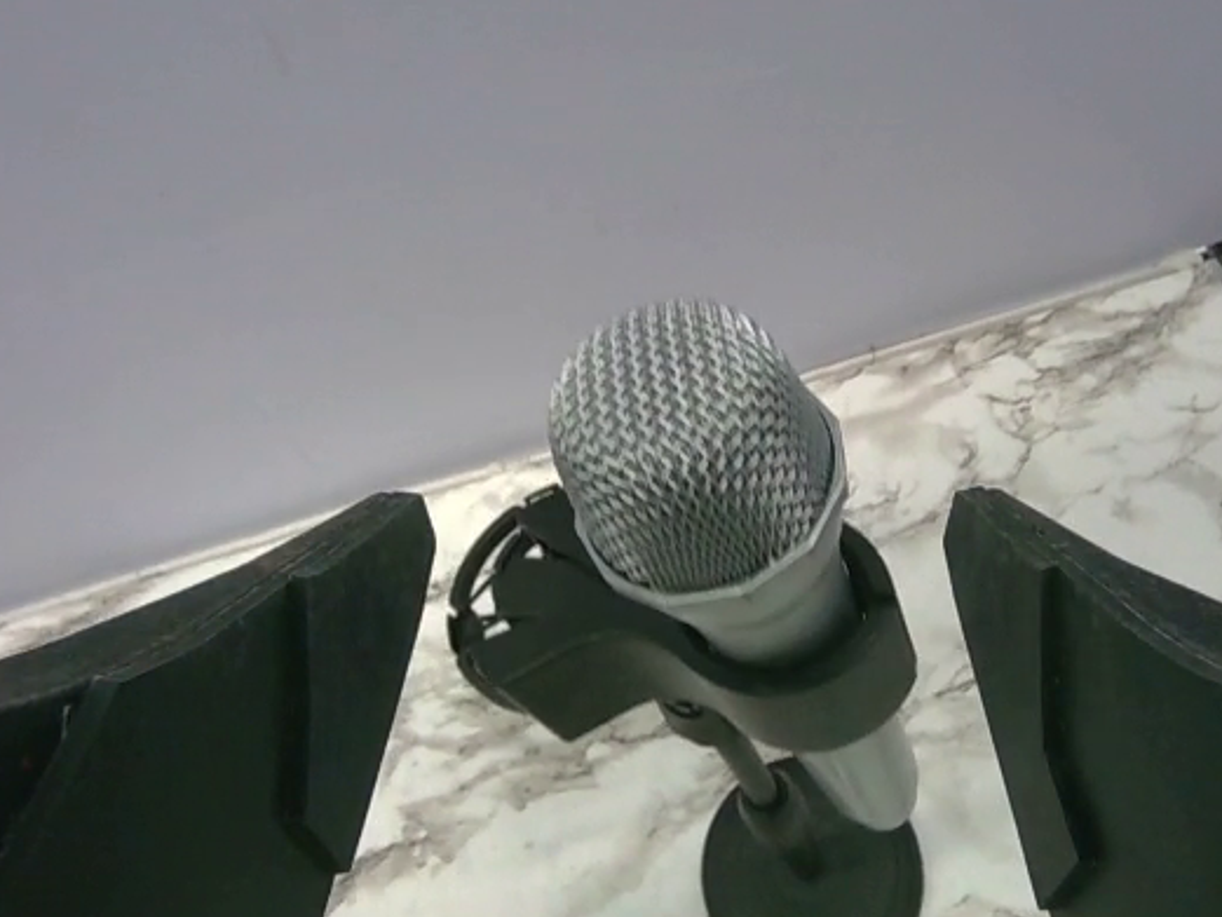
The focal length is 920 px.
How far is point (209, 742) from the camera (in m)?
0.086
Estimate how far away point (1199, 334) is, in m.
0.612
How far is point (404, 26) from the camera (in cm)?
41.9
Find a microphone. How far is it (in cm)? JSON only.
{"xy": [693, 446], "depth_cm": 13.8}
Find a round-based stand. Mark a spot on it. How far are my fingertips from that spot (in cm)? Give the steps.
Where the fingertips would meet: pixel (686, 514), depth ≈ 14.9 cm
Round-based stand: pixel (815, 882), depth ≈ 44.4 cm
Forward = object depth - fingertip depth = 44.4 - 14.9 = 29.5 cm
Right of the fingertips ≈ 5.0 cm
Down from the fingertips ≈ 21.8 cm
Distance = √(forward² + right² + down²) = √(29.5² + 5.0² + 21.8²) = 37.0 cm
